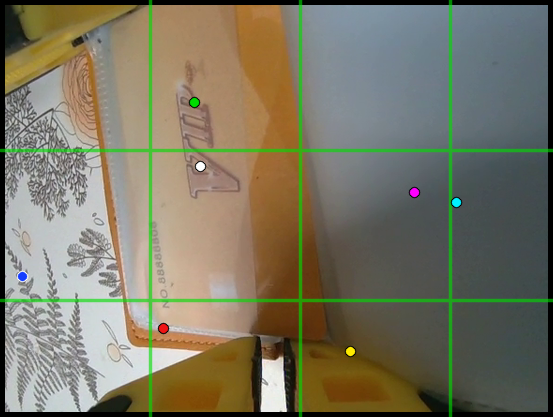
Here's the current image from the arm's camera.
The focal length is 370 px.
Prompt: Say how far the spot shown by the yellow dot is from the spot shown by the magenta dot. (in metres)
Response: About 0.039 m, straight-line.

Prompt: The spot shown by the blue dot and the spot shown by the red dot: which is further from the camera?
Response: The spot shown by the blue dot is more distant.

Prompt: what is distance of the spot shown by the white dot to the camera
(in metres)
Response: Around 0.099 m.

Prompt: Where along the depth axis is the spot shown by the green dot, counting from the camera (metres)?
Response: Estimated at 0.097 m.

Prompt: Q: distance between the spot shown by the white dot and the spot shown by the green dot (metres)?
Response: About 0.017 m.

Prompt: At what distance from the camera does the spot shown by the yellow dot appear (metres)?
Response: The depth is 0.085 m.

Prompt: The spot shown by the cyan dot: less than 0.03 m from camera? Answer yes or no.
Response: No

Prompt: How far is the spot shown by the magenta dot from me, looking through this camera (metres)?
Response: Roughly 0.078 m.

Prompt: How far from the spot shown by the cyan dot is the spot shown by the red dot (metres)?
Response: About 0.094 m.

